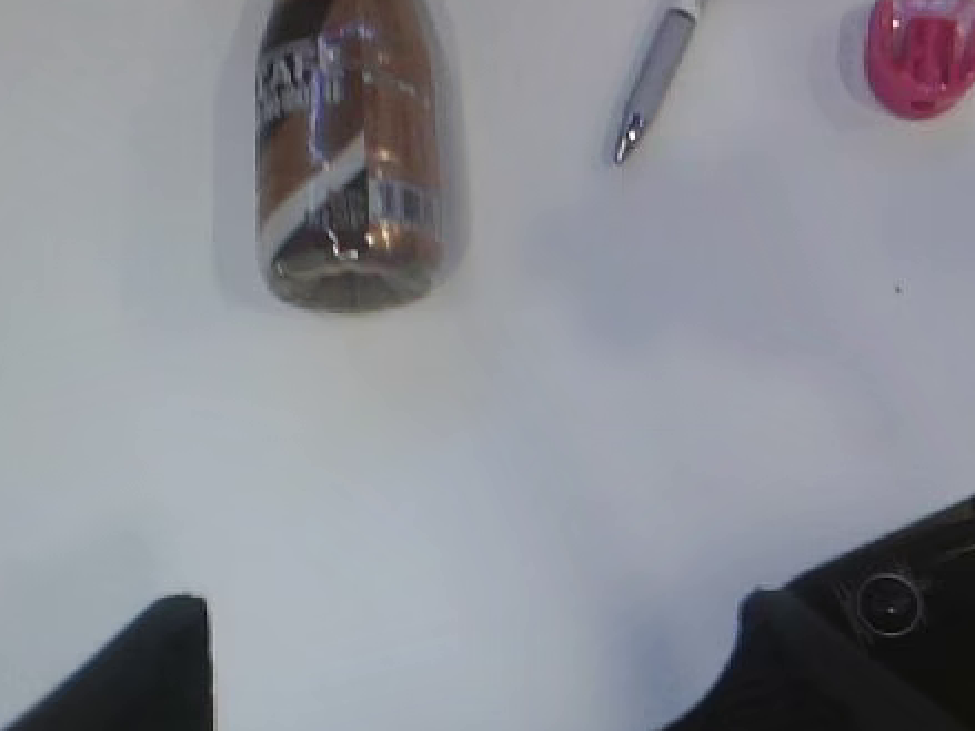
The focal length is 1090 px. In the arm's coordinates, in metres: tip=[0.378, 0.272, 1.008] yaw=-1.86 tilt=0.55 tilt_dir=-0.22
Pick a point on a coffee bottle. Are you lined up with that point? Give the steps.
Coffee bottle: at (347, 143)
Spot straight below the gripper: (491, 610)
Offset right in the image ~ -0.043 m
Offset up in the image ~ 0.138 m
Image right, in the arm's axes = (cos(yaw), sin(yaw)) = (cos(-1.86), sin(-1.86)) = (-0.285, -0.958)
Image up, in the arm's axes = (-sin(yaw), cos(yaw)) = (0.958, -0.285)
Move = offset right * image right + offset up * image up = -0.043 * (-0.285, -0.958) + 0.138 * (0.958, -0.285) = (0.144, 0.002) m
New position = tip + move = (0.378, 0.272) + (0.144, 0.002) = (0.522, 0.274) m
Length of the move = sqrt(0.144**2 + 0.002**2) = 0.144 m
Lined up (within 0.02 m)? 0.144 >= 0.02, so no
